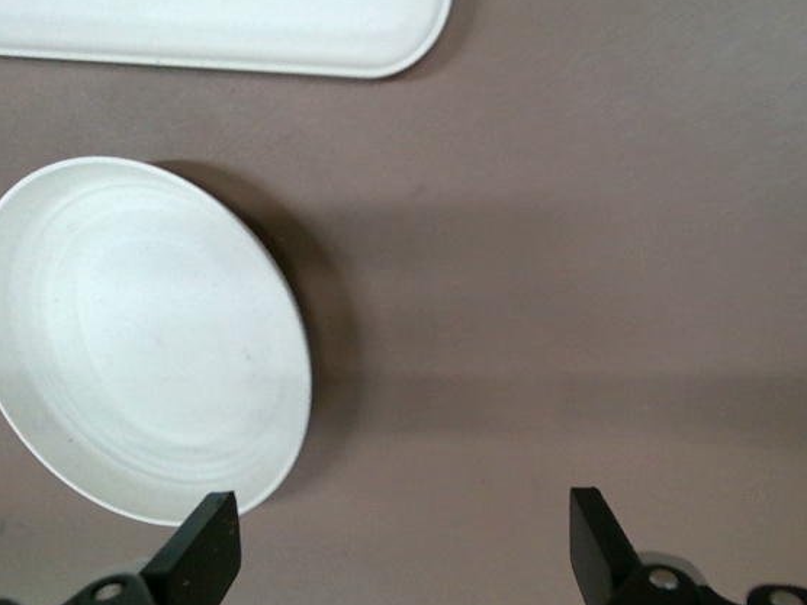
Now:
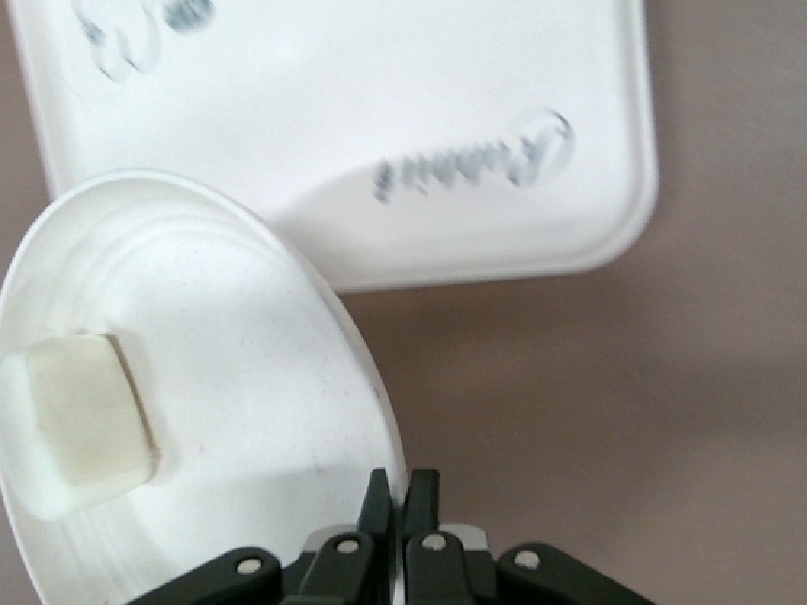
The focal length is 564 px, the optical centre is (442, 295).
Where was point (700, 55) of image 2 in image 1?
out of view
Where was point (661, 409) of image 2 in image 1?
[433, 221]
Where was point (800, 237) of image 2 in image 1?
[562, 80]
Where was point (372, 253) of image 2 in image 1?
[196, 34]
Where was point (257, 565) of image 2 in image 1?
on the gripper
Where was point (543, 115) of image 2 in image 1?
out of view
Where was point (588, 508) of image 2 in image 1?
[363, 305]
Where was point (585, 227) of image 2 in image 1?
[391, 39]
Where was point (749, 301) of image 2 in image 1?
[516, 131]
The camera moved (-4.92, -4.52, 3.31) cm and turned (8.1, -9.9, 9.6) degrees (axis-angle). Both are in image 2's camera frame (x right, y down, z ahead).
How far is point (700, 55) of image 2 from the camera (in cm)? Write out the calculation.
Match in image 1: out of view, so can't triangulate
Depth ≈ 19.4 cm
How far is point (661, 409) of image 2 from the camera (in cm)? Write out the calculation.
Match in image 1: (433, 221)
Lens distortion: small
Without the rotation = (433, 221) rotated by (-8.1, 9.9, -9.6) degrees = (525, 295)
Disparity in x = 525 − 661 = -136 px
Pixels from centre = 525 − 442 = 83 px
Depth = (focal length × move right − pixels from centre × move ahead) / disparity = (564 × (-4.92) − 83 × 3.31) / (-136) = (-2774.88 − 274.73) / (-136) = -3049.61 / (-136) = 22.4 cm
